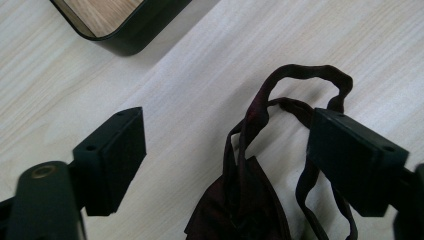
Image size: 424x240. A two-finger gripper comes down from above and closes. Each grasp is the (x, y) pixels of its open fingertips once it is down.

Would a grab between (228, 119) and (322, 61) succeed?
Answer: No

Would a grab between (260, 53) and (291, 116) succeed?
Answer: Yes

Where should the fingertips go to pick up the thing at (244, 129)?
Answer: [[257, 61], [290, 105]]

